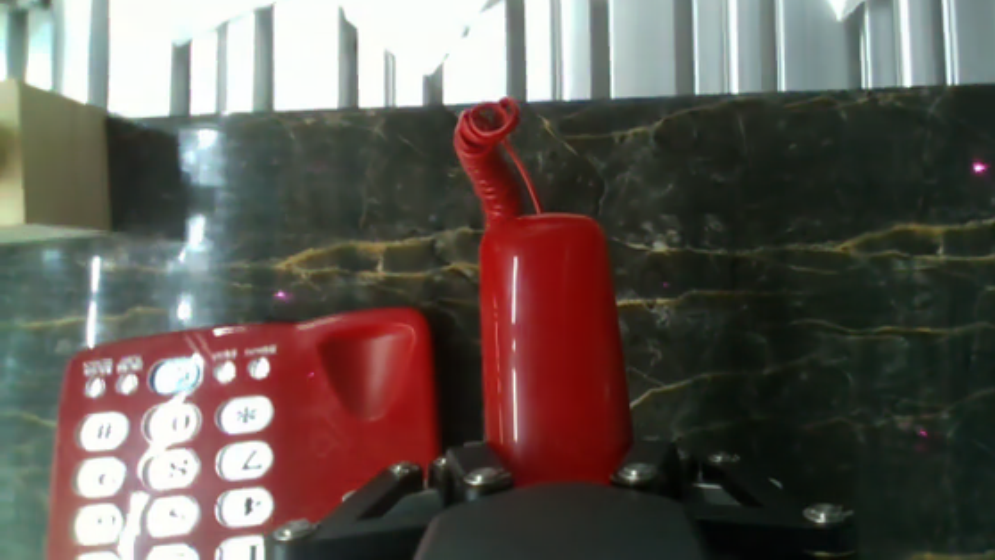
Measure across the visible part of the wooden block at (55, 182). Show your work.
Real span: about 5.9 cm
Opposite edges: (55, 95), (55, 236)
Span in the image = 236 - 95 = 141 px
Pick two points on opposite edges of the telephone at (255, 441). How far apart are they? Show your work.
Real span: about 15.7 cm
Opposite edges: (54, 464), (437, 421)
Span in the image = sqrt((437 - 54)^2 + (464 - 421)^2) = 385 px
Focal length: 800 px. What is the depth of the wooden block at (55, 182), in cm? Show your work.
Depth = focal length * real span / span in the image = 800 * 5.9 / 141 = 33.5 cm
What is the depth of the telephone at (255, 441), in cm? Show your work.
Depth = focal length * real span / span in the image = 800 * 15.7 / 385 = 32.6 cm
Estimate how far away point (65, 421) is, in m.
0.34
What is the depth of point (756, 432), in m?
0.36
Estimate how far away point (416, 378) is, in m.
0.34
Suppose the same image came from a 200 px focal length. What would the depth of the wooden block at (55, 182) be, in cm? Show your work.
Depth = focal length * real span / span in the image = 200 * 5.9 / 141 = 8.4 cm
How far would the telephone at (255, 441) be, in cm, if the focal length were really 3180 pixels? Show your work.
Depth = focal length * real span / span in the image = 3180 * 15.7 / 385 = 129.7 cm
